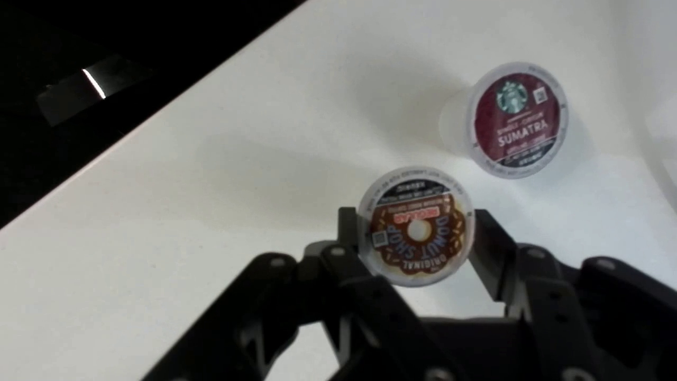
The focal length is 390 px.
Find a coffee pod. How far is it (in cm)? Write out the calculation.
Location: (414, 210)
Edges: (416, 166), (416, 286)
Size in the image = 286 - 166 = 120 px
True size ≈ 4.9 cm
Depth = focal length * true size / size in the image = 390 * 4.9 / 120 = 15.9 cm
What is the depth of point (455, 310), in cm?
23.0
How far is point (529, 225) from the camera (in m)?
0.228
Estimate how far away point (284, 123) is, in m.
0.201
